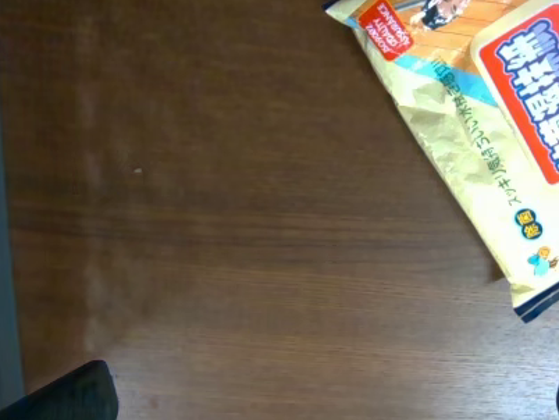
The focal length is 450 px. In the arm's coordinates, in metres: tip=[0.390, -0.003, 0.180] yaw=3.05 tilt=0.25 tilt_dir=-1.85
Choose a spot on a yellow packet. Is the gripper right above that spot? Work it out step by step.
Yellow packet: pixel (492, 50)
Where the gripper would land: (325, 214)
Offset right in the image ≈ 0.087 m
Offset up in the image ≈ 0.093 m
Image right, in the arm's axes = (cos(yaw), sin(yaw)) = (cos(3.05), sin(3.05)) = (-0.996, 0.091)
Image up, in the arm's axes = (-sin(yaw), cos(yaw)) = (-0.091, -0.996)
Move = offset right * image right + offset up * image up = 0.087 * (-0.996, 0.091) + 0.093 * (-0.091, -0.996) = (-0.095, -0.085) m
New position = tip + move = (0.390, -0.003) + (-0.095, -0.085) = (0.295, -0.088) m
Length of the move = sqrt((-0.095)^2 + (-0.085)^2) = 0.127 m
Lined up (within 0.02 m)? 0.127 >= 0.02, so no
